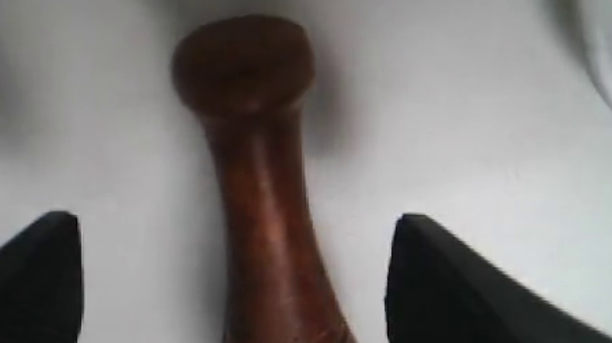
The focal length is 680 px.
Gripper-to-pestle at pixel (269, 259) alignment offset, please.
right 6 mm, then up 5 mm

